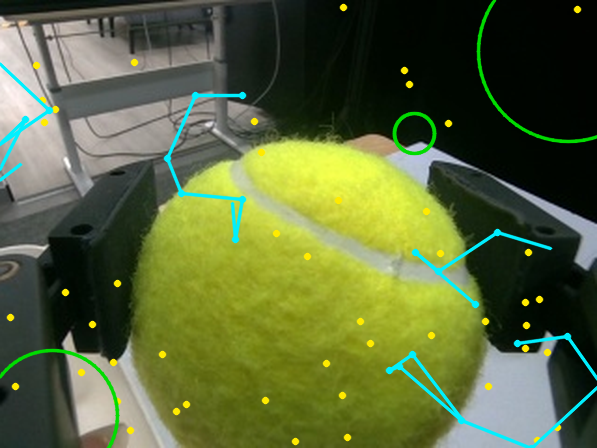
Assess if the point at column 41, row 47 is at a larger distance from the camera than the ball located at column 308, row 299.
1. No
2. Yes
2
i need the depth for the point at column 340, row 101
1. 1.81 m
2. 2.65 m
1
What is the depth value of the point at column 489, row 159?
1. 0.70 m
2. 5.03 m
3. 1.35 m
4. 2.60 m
3
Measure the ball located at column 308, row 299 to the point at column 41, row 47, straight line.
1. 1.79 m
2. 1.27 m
1
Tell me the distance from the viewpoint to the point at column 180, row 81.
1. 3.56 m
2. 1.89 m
2
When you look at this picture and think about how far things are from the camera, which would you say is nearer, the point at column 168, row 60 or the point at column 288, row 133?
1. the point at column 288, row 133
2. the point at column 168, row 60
1
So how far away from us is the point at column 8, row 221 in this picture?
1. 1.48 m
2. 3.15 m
1
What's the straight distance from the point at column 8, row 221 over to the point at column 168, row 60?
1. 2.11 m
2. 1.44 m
1
